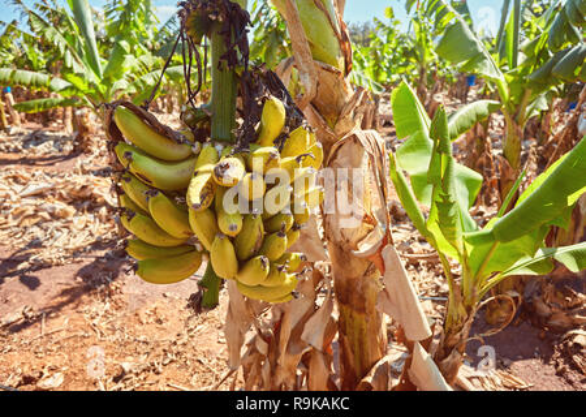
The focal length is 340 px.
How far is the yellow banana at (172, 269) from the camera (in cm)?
91.6
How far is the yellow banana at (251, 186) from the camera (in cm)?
75.4
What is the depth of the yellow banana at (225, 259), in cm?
79.5
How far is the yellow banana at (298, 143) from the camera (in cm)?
91.3
